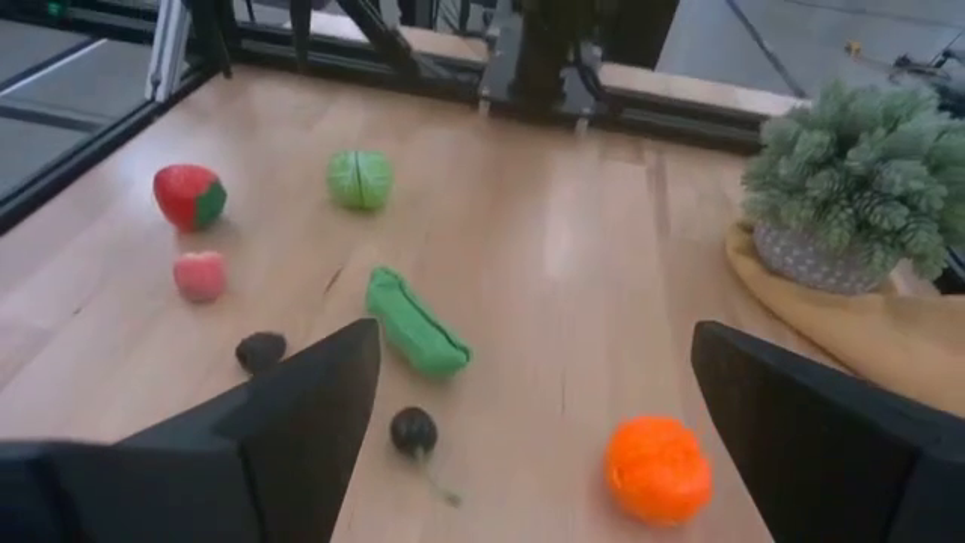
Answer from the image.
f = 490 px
Does the dark cherry at column 412, row 433 appear on the left or right relative to the tool tip? Answer: left
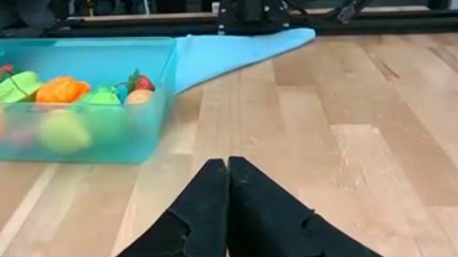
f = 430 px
Does the produce at column 62, row 91 appear on the left or right relative to the tool tip? Answer: left
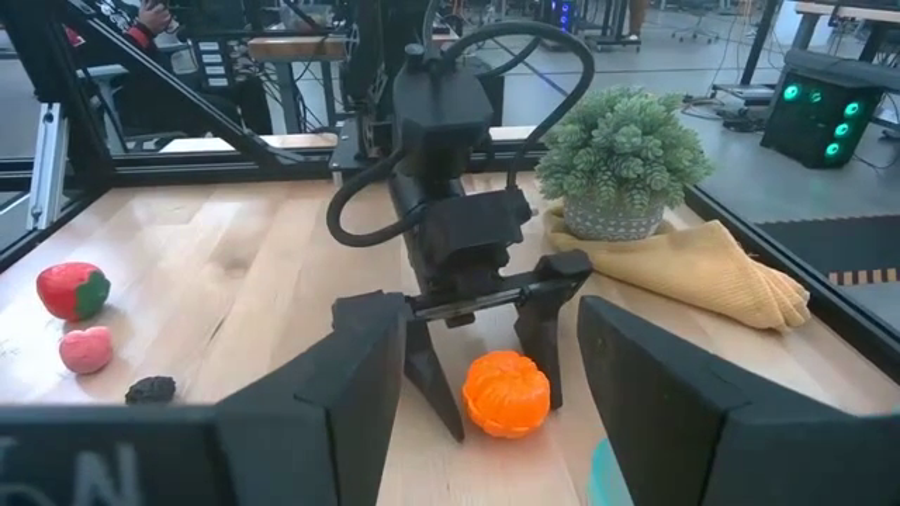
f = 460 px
Does the pumpkin at column 505, row 394 appear on the left or right relative to the tool tip? Answer: right
